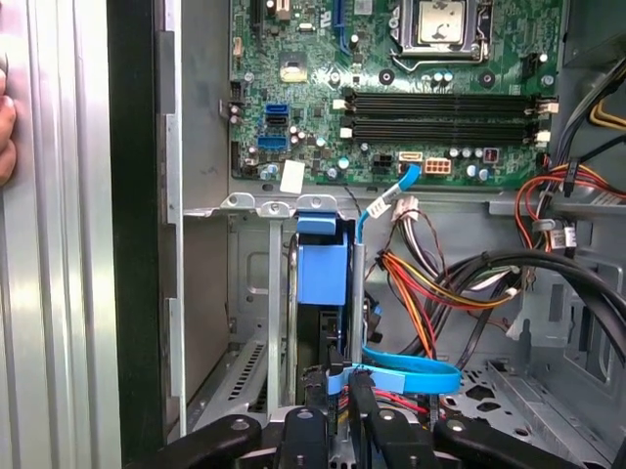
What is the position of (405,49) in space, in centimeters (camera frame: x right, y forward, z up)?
(6.9, 28.8, 14.2)

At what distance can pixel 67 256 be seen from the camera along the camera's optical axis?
34.4 centimetres

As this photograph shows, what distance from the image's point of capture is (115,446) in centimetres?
36.1

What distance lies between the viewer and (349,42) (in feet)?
0.948

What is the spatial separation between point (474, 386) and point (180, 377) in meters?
0.226

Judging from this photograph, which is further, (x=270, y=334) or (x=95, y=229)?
(x=95, y=229)

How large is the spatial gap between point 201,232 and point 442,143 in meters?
0.190

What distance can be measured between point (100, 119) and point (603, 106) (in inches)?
16.01

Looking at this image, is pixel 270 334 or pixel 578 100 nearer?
pixel 270 334

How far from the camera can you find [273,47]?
298 mm

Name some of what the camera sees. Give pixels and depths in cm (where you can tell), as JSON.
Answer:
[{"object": "disk", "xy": [322, 278], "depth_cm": 17.0}, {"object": "thin blue cable", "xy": [411, 369]}]

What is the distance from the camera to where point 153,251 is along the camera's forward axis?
0.157 m

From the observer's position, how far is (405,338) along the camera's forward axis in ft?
1.078

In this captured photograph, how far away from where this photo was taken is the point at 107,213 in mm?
337

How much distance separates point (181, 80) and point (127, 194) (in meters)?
0.051

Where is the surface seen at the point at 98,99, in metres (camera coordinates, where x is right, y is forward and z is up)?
(-0.183, 0.327, 0.120)

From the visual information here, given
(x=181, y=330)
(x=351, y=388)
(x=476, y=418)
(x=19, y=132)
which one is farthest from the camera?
(x=19, y=132)

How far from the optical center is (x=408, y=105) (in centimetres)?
29.0
